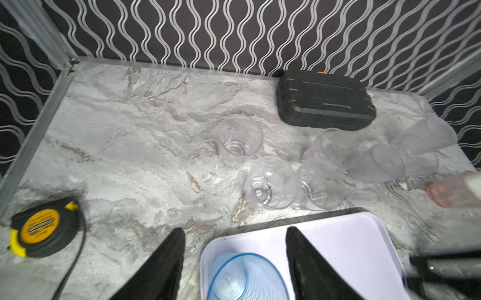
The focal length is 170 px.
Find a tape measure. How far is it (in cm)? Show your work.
Pixel: (44, 228)
Opposite edges: (38, 205), (51, 254)
Span in pixels = √((51 - 38)² + (254 - 205)²) = 51 px
True span ≈ 6.9 cm
Distance = focal length · true span / span in pixels = 170 · 6.9 / 51 = 23.0 cm
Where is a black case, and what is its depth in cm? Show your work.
Pixel: (319, 100)
Opposite edges: (324, 127), (328, 74)
Span in pixels = √((328 - 324)² + (127 - 74)²) = 53 px
True span ≈ 14.1 cm
Distance = focal length · true span / span in pixels = 170 · 14.1 / 53 = 45.2 cm
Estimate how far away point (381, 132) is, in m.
0.500
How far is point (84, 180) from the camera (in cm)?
30.3
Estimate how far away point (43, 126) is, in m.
0.337
